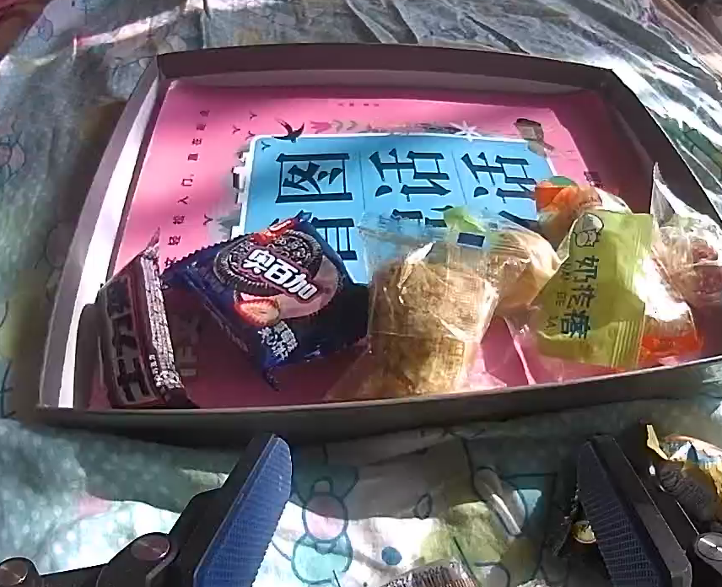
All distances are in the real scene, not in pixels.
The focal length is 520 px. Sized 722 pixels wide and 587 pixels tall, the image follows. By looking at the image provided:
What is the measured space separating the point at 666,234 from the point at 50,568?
277 millimetres

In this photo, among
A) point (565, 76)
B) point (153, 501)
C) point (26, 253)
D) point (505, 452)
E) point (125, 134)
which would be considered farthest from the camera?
point (565, 76)

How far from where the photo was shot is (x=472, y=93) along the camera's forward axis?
31.5cm

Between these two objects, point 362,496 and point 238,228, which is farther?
point 238,228

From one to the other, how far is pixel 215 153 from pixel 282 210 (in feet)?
0.192

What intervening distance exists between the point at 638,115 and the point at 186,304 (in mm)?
284

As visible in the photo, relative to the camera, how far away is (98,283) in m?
0.210

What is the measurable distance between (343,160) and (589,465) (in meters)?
0.207

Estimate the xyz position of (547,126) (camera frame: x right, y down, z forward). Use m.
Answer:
(0.115, -0.107, 0.301)

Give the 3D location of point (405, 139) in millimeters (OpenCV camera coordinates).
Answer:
(23, -86, 281)

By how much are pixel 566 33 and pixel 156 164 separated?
0.391m

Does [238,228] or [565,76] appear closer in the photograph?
[238,228]

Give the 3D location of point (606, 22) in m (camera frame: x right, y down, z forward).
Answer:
(0.263, -0.309, 0.479)

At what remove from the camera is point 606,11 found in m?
0.486

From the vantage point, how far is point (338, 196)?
25.3cm

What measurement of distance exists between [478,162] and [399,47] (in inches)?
3.66

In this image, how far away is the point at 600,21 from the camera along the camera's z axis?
1.574 ft

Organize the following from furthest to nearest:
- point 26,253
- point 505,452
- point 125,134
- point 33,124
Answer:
point 33,124 > point 125,134 > point 26,253 > point 505,452

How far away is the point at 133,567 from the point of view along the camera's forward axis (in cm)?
7.0

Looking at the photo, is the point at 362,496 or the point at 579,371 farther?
the point at 579,371

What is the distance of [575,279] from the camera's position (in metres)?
0.203

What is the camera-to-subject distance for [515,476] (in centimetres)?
17.8

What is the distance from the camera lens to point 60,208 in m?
0.235
